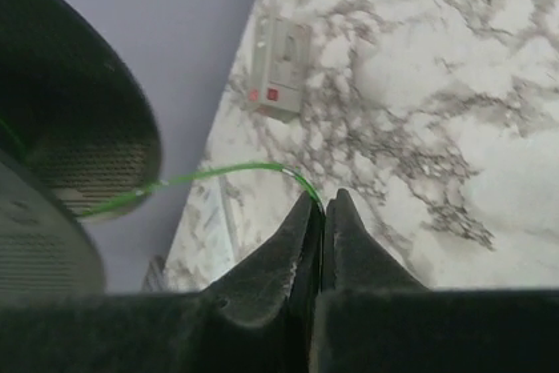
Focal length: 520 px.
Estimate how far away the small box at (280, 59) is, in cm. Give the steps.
Physical size: about 11.6 cm
Edge pixels: (273, 118), (285, 20)
Apparent size = sqrt((285 - 273)^2 + (118 - 20)^2) = 99 px
Distance from the camera = focal length * physical size / apparent size = 520 * 11.6 / 99 = 60.9 cm
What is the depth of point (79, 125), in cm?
23.3
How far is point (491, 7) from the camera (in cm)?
41.2
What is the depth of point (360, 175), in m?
0.50
